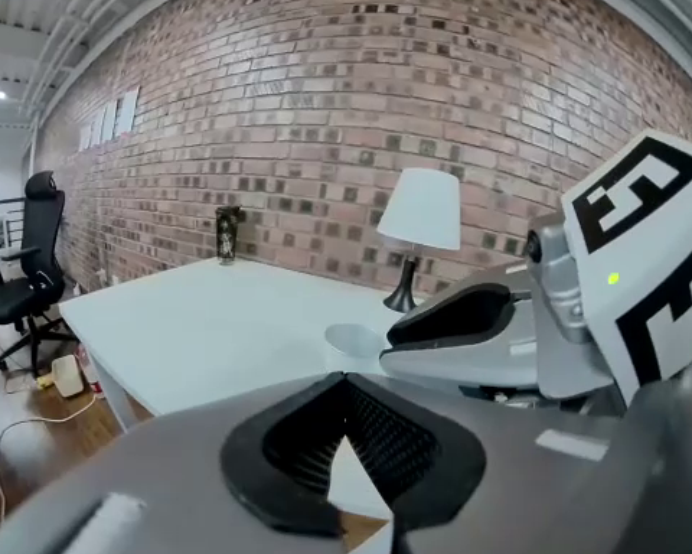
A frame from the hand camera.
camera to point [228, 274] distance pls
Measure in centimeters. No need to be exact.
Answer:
63 centimeters.
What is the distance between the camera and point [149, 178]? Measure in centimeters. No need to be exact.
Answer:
85 centimeters.
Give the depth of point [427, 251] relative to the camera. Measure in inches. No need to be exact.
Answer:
26 inches.
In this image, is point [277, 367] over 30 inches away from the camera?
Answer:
No.
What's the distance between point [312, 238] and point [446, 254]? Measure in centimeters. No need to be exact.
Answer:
45 centimeters.
